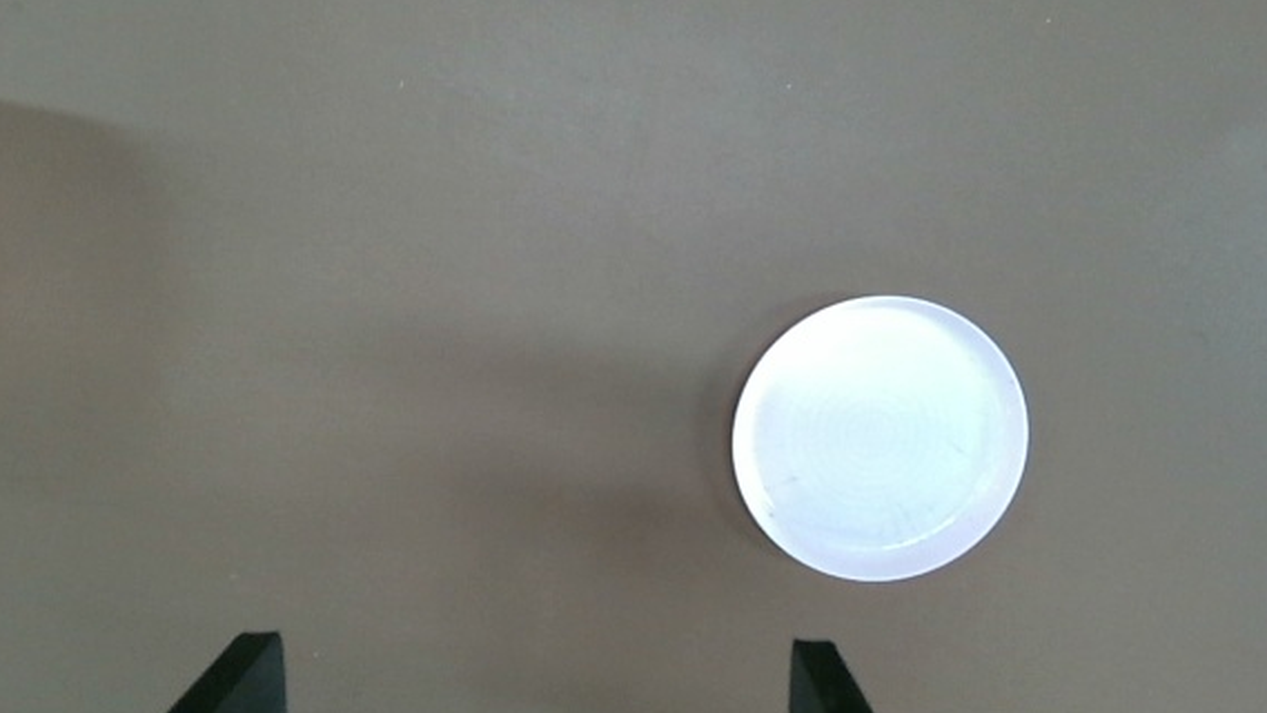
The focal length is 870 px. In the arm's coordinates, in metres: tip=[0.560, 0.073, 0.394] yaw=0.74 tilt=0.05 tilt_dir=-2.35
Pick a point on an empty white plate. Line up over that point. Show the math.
Empty white plate: pixel (882, 442)
Spot straight below the gripper: (607, 365)
Offset right in the image ≈ 0.179 m
Offset up in the image ≈ -0.051 m
Image right, in the arm's axes = (cos(yaw), sin(yaw)) = (cos(0.74), sin(0.74)) = (0.738, 0.674)
Image up, in the arm's axes = (-sin(yaw), cos(yaw)) = (-0.674, 0.738)
Move = offset right * image right + offset up * image up = 0.179 * (0.738, 0.674) + (-0.051) * (-0.674, 0.738) = (0.166, 0.083) m
New position = tip + move = (0.560, 0.073) + (0.166, 0.083) = (0.726, 0.156) m
Length of the move = sqrt(0.166^2 + 0.083^2) = 0.186 m
Lined up already (within 0.02 m)? 0.186 >= 0.02, so no
